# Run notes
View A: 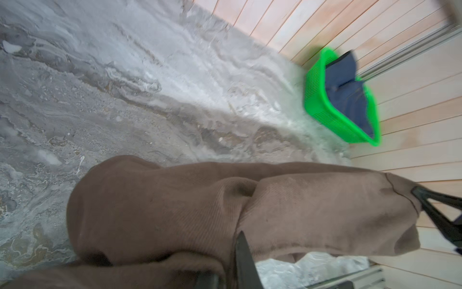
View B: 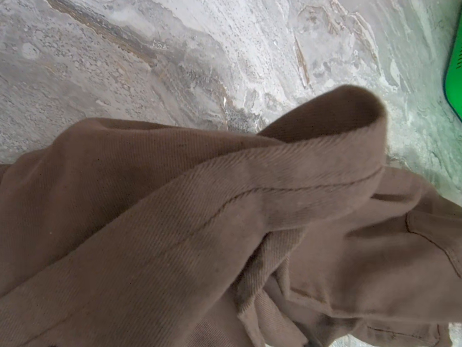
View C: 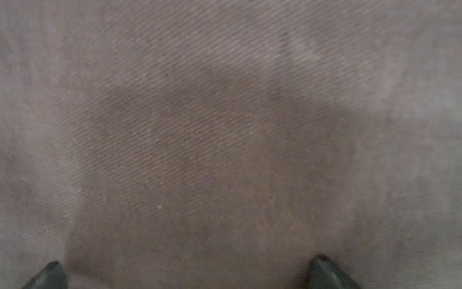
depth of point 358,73 The depth is 8.9 centimeters.
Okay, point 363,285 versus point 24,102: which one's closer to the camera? Point 24,102, I think.
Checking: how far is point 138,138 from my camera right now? Roughly 8.7 centimeters.
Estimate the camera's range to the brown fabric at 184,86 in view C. The camera is 8.6 centimeters from the brown fabric at 184,86 in view C.
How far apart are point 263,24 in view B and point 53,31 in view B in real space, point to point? I get 19.7 centimeters.
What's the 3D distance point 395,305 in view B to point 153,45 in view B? ~33.9 centimeters
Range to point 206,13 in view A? Roughly 48.1 centimeters from the viewpoint.
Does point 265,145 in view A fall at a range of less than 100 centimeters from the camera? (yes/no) yes
